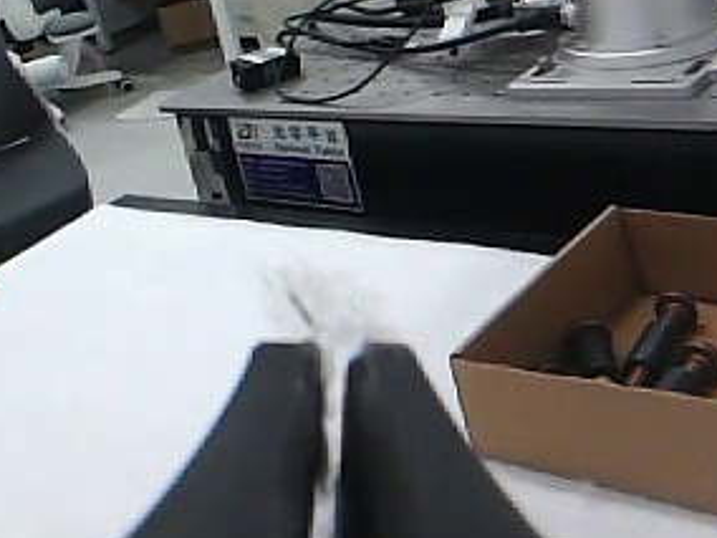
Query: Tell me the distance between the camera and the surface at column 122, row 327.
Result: 77 cm.
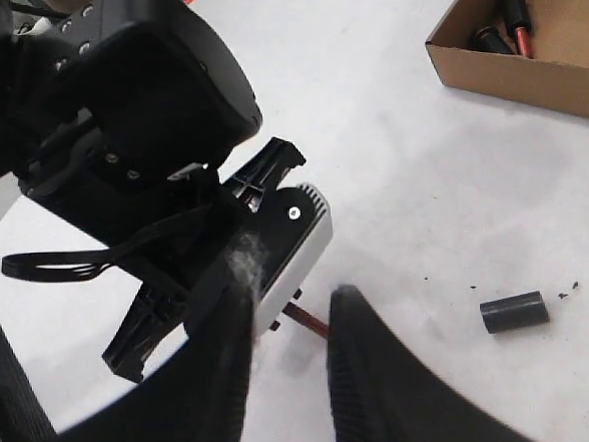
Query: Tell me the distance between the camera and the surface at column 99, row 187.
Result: 19 cm.
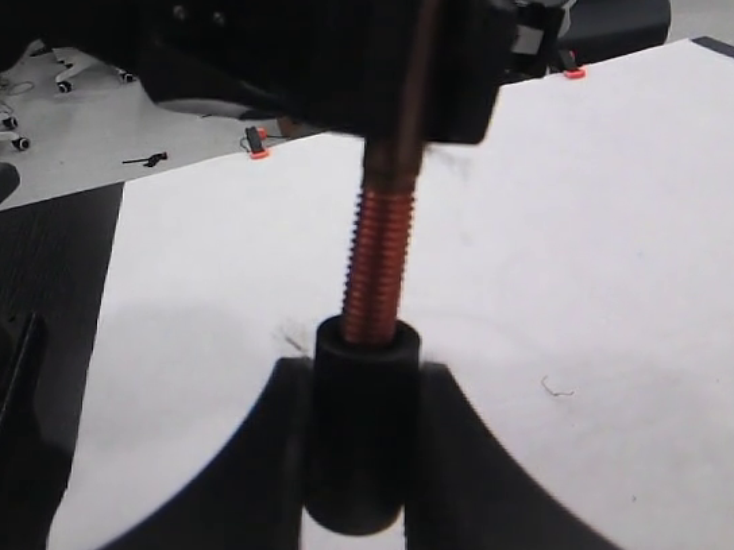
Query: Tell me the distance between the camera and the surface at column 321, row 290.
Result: 43 cm.
